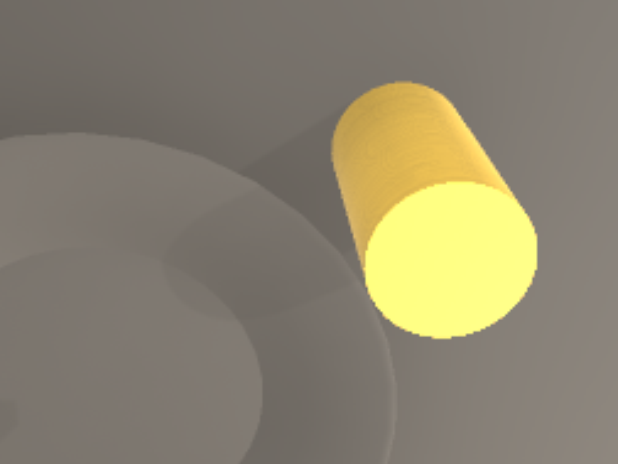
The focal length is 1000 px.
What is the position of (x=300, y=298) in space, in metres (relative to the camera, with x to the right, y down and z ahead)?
(-0.003, 0.019, 0.286)

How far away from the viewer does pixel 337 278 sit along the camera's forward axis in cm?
27.9

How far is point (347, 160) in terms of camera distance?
0.256 m

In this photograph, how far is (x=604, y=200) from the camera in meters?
0.296

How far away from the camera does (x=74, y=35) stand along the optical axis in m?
0.264

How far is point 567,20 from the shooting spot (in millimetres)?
273

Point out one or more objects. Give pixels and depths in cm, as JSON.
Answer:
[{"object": "cylinder", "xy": [430, 214], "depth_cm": 21.3}, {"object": "plate", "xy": [87, 386], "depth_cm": 30.4}]

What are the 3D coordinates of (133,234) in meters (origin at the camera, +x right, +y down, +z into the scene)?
(-0.050, 0.001, 0.281)

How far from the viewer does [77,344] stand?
298 mm

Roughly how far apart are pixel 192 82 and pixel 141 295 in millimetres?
65

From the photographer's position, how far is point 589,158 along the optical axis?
29.0 centimetres

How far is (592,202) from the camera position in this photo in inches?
11.65
